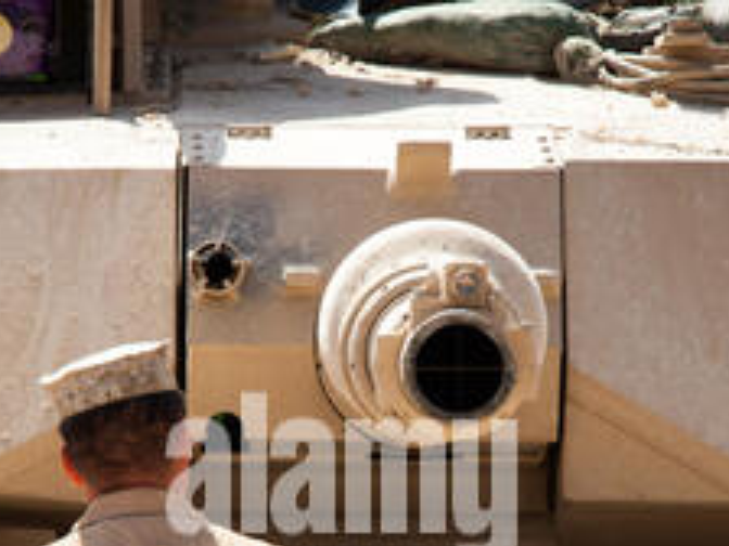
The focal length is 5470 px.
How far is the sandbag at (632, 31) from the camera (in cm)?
1725.8
